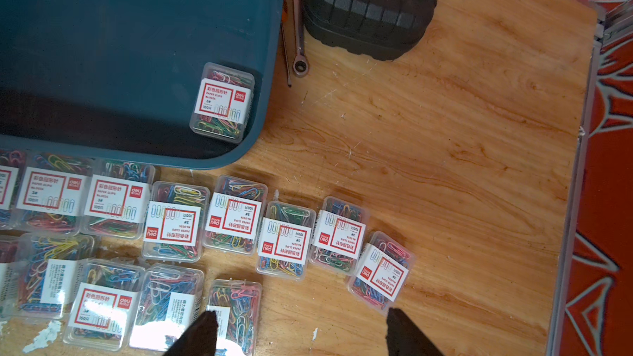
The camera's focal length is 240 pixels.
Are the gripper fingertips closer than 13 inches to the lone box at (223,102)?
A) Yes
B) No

A

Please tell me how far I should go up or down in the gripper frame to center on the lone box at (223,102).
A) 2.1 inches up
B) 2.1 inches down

A

